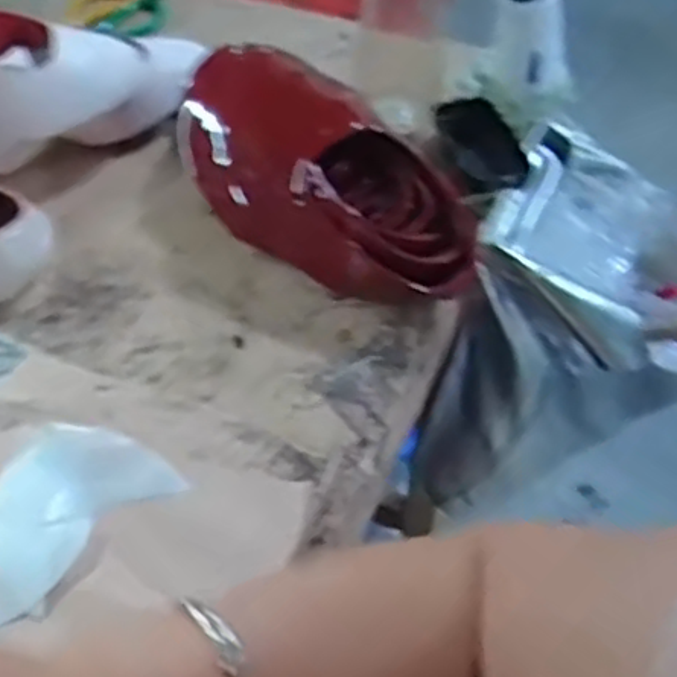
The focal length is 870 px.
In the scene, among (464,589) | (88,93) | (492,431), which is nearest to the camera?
(464,589)

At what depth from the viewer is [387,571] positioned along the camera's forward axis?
1.222 feet

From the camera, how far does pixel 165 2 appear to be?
86.2 cm

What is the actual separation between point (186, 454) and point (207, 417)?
0.028 m

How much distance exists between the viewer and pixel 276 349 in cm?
59.1

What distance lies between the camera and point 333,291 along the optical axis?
0.608 m

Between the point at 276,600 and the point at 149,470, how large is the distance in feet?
0.461

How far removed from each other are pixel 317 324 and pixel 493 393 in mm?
208

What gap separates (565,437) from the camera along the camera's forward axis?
79.2 centimetres

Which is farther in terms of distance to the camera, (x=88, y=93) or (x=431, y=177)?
(x=88, y=93)

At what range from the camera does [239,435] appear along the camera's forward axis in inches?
20.37

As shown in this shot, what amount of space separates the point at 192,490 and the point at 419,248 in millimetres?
213

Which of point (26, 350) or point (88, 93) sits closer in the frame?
point (26, 350)

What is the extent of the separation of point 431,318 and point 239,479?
190 millimetres

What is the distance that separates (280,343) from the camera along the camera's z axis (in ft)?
1.941

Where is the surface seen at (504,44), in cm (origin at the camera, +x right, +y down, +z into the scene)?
(14.0, -24.8, 73.0)

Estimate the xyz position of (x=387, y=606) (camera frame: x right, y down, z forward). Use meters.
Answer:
(0.019, 0.108, 0.371)

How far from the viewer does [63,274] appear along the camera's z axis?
2.053 ft

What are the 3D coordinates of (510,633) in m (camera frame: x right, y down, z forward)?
(0.063, 0.109, 0.344)

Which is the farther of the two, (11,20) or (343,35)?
(343,35)

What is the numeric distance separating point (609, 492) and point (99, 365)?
0.933 m

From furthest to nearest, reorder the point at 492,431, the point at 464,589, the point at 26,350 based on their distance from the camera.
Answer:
the point at 492,431
the point at 26,350
the point at 464,589

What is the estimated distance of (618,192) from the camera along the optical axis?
773 millimetres
